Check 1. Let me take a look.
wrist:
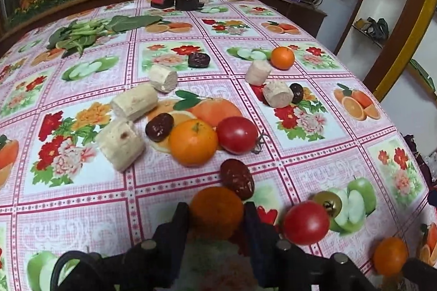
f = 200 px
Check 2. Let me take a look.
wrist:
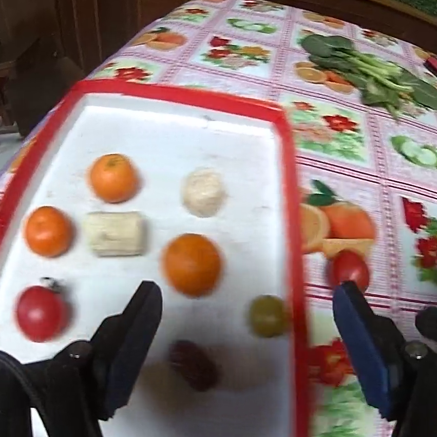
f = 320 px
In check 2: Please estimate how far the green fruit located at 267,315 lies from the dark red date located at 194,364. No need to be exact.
That's roughly 5 cm.
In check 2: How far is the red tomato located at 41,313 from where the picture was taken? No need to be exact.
The red tomato located at 41,313 sits about 14 cm away.
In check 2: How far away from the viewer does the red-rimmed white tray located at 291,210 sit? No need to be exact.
Roughly 22 cm.
